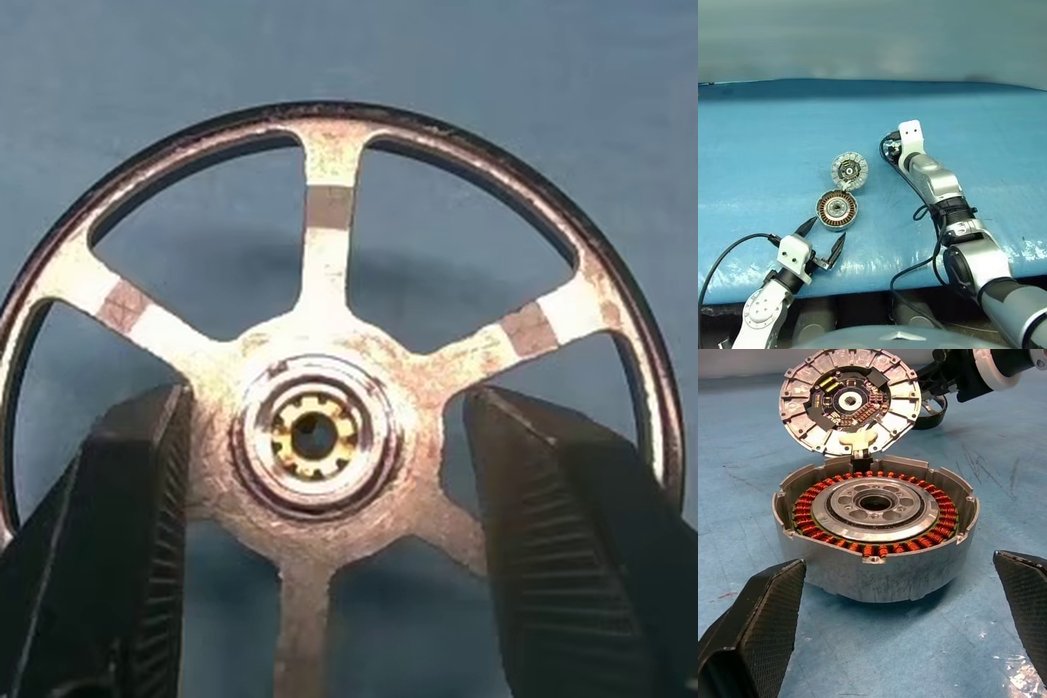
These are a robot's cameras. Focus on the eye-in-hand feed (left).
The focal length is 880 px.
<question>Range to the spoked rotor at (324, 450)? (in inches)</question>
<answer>about 3.9 inches</answer>
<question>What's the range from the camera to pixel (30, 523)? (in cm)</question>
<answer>about 7.0 centimetres</answer>
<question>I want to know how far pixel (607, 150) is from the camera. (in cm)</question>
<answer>about 19.3 centimetres</answer>
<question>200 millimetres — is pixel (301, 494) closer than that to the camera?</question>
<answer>yep</answer>
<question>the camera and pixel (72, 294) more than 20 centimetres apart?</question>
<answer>nope</answer>
